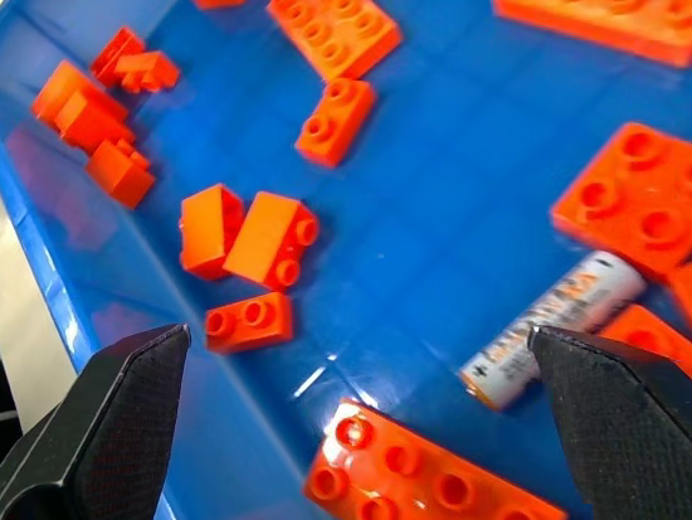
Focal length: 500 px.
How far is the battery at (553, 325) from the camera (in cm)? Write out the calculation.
Physical span ≈ 4.9 cm
Edge pixels: (473, 394), (627, 263)
Span in the image = √((627 − 473)² + (394 − 263)²) = 202 px
Distance = focal length × physical span ÷ span in the image = 500 × 4.9 ÷ 202 = 12.1 cm
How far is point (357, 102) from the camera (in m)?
0.179
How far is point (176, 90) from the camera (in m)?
0.246
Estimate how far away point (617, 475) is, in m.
0.075
